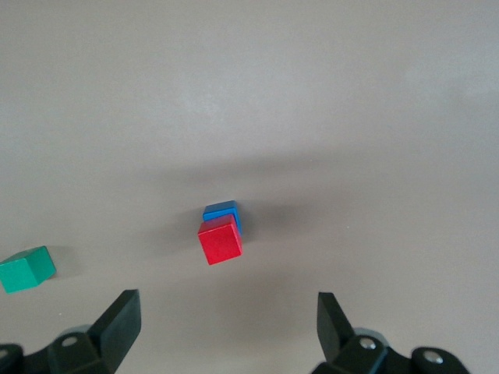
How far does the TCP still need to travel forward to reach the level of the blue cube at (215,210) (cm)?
Something like 29.4 cm.
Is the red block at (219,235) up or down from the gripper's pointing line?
It's down in the gripper's frame.
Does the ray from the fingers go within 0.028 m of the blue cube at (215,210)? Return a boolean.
False
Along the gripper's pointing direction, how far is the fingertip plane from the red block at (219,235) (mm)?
Around 238 mm to go.
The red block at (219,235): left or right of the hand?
It's left for the red block at (219,235).
